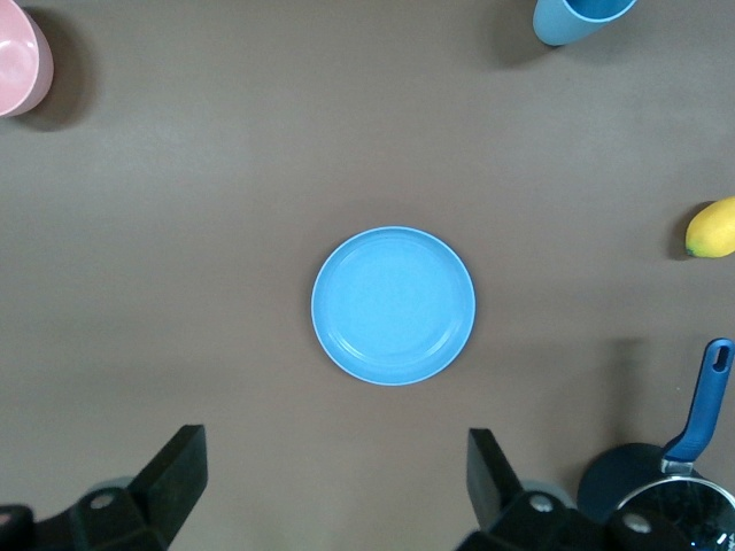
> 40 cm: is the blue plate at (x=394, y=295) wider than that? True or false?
false
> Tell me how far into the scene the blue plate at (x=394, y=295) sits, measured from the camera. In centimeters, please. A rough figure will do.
Roughly 55 cm from the viewpoint.
